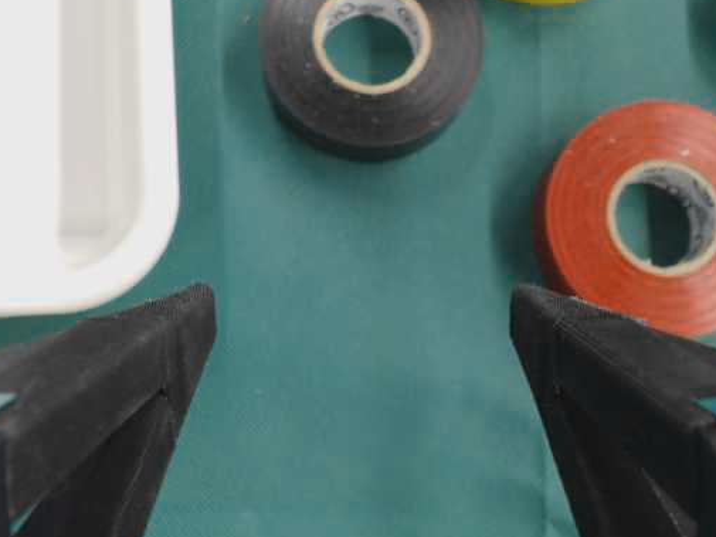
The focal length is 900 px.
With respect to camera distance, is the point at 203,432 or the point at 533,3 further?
the point at 533,3

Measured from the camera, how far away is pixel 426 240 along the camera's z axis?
289mm

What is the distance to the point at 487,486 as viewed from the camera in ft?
0.906

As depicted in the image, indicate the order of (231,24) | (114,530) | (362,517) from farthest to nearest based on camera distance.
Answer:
(231,24) → (362,517) → (114,530)

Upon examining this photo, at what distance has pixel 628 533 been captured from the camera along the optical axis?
124 millimetres

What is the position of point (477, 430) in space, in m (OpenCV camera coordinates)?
(0.037, 0.050, 0.279)

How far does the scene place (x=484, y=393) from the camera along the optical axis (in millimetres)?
282

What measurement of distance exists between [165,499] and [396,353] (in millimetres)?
82

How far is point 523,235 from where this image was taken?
29.2 centimetres

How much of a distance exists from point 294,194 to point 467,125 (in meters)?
0.062

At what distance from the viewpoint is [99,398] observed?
117 millimetres

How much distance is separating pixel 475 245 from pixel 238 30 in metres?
0.105

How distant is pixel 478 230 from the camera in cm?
29.1

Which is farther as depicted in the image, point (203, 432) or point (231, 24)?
point (231, 24)

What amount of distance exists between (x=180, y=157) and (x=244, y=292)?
4.8 centimetres

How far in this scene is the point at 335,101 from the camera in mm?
275

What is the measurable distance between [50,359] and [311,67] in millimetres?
178

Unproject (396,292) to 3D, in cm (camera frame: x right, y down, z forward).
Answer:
(1.2, 0.8, 28.5)

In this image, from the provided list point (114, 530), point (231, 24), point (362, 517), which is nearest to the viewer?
point (114, 530)

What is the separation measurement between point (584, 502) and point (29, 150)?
0.216 m

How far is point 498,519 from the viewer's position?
0.275 metres

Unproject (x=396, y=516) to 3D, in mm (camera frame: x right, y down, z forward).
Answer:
(12, 75, 272)

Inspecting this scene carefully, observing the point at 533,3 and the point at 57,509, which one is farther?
the point at 533,3
